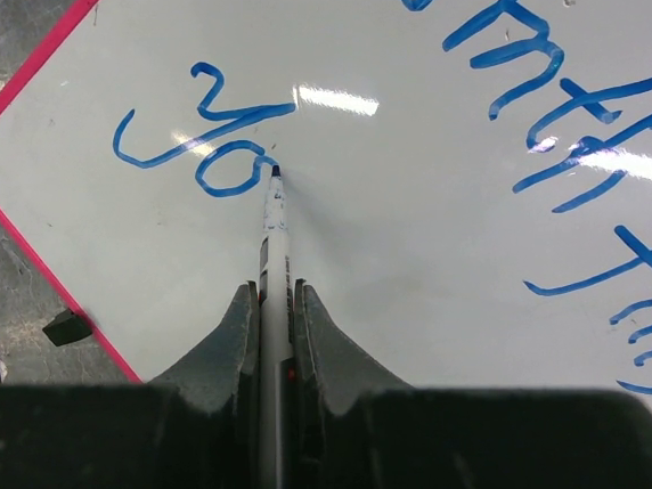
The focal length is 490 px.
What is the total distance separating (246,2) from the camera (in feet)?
0.520

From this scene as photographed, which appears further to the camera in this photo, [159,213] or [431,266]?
[159,213]

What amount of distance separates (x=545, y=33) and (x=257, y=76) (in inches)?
3.52

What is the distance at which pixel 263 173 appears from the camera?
184mm

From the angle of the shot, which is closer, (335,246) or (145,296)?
(335,246)

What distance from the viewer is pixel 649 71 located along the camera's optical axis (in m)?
0.142

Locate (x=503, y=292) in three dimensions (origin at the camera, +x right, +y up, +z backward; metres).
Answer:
(0.063, -0.017, -0.182)

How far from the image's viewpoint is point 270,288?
0.436 feet

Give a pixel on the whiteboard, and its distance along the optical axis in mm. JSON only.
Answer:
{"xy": [442, 308], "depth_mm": 191}

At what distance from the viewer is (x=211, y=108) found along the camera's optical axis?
0.583 feet

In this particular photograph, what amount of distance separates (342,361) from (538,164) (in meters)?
0.108

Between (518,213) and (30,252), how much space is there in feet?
0.730

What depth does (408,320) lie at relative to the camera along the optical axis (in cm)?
19.7

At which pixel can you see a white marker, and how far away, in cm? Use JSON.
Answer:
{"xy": [275, 231], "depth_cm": 15.5}

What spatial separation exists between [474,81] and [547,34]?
22 mm

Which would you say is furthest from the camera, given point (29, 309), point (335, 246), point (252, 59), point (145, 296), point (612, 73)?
point (29, 309)

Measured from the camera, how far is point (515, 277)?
0.585 feet

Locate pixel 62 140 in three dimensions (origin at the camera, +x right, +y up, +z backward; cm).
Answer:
(-11.3, 4.4, -20.0)

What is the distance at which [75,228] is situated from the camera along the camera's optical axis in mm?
220
